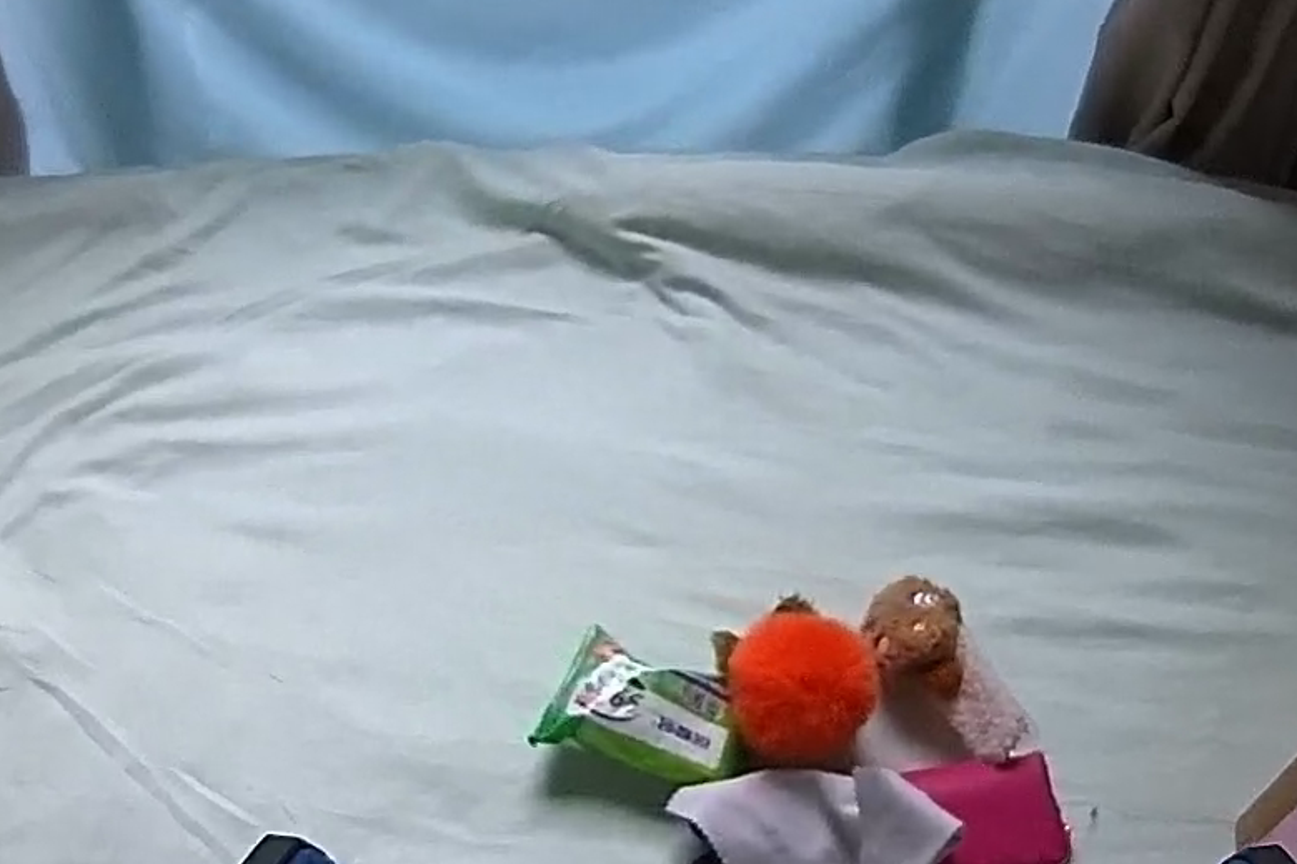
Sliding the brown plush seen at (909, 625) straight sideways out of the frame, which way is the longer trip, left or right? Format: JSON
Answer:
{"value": "left"}
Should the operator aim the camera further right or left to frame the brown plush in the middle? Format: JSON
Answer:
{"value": "right"}
